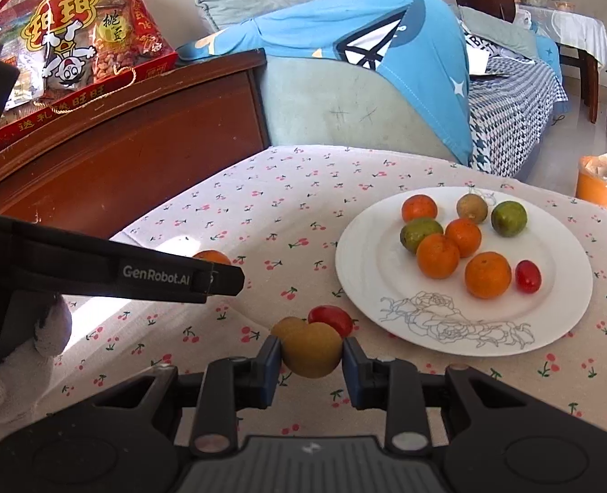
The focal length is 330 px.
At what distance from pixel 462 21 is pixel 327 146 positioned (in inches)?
55.76

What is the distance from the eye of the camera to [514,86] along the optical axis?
0.723 meters

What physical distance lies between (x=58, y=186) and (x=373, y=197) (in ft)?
1.224

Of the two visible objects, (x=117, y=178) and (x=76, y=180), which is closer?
(x=76, y=180)

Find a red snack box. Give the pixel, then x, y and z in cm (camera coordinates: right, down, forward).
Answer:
(76, 48), at (-39.4, -35.1, 40.8)

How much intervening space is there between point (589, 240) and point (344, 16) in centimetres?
37.3

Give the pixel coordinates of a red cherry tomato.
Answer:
(331,318)

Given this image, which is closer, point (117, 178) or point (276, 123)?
point (117, 178)

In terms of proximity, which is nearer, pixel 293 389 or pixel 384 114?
pixel 293 389

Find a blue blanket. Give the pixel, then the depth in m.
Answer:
(351,39), 0.363 m

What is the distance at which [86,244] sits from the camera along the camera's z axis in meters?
0.092

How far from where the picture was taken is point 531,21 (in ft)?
4.546

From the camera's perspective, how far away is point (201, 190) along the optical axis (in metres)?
0.441

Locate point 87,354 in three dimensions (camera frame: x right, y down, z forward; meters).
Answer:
(-0.180, 0.086, 0.227)

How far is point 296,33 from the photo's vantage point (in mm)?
411

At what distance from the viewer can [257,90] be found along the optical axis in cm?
51.2

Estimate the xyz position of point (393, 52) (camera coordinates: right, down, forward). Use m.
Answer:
(0.104, -0.230, 0.341)

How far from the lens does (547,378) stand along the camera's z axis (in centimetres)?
14.7

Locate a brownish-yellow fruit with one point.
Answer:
[308, 348]

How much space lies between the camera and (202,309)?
9.95 inches

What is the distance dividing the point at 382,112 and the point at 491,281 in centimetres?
28.4
